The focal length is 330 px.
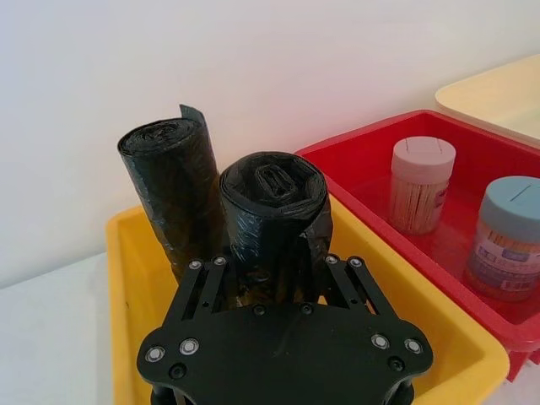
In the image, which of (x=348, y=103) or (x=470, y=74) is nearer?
(x=348, y=103)

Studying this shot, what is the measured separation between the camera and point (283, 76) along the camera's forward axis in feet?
1.186

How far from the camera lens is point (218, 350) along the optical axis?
9.8cm

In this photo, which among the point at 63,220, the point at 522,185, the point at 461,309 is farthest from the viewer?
the point at 63,220

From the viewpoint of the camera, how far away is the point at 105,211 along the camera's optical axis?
358mm

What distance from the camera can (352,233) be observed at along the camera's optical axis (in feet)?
0.788

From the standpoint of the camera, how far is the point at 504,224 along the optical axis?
21.7 centimetres

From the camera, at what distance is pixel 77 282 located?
33.6 centimetres

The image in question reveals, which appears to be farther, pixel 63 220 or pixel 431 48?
pixel 431 48

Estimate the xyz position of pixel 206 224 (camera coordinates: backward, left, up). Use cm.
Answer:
(-19.4, 3.7, -1.0)

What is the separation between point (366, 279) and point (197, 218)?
0.321 feet

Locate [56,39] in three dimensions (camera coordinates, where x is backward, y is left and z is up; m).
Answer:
(-0.268, 0.175, 0.136)

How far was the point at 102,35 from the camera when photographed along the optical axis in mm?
279

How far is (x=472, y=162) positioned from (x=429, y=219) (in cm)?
8.8

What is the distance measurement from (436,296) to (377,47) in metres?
0.316

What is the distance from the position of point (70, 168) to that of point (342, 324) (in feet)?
1.036

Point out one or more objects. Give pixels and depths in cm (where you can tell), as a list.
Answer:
- garbage bag (272, 198)
- plain roll (169, 180): 17.0 cm

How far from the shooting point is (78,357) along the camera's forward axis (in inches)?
10.47
